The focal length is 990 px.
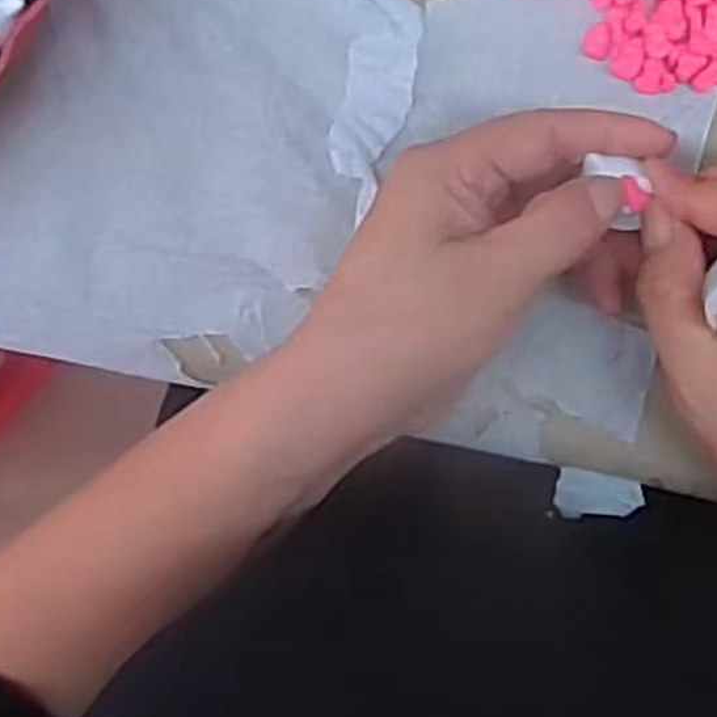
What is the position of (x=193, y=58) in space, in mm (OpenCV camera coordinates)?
(-56, -101, 328)

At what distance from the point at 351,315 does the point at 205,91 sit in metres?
0.106

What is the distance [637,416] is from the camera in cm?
33.3

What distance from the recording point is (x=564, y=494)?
13.71 inches

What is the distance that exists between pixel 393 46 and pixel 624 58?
0.248ft

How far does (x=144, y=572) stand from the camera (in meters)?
0.305

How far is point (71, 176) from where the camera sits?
33.5 centimetres

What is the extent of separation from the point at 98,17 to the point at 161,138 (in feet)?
0.150

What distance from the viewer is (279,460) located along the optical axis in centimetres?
29.1

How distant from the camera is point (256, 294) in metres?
0.339

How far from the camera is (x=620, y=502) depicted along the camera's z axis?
34.5cm

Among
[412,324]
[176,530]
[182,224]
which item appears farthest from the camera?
[182,224]

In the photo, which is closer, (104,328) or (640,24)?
(640,24)

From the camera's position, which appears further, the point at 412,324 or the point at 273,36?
the point at 273,36

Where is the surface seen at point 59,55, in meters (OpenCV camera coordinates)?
(-0.101, -0.103, 0.331)

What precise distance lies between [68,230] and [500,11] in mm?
163

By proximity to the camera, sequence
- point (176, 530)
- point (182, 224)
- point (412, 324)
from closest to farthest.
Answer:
1. point (412, 324)
2. point (176, 530)
3. point (182, 224)

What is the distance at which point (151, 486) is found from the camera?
12.01 inches

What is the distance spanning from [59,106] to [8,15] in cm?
4.4

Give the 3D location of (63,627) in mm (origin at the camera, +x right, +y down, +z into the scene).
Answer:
(-87, 78, 304)

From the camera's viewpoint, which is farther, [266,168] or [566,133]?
[266,168]

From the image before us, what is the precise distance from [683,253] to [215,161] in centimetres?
15.6

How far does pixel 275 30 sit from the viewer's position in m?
0.324
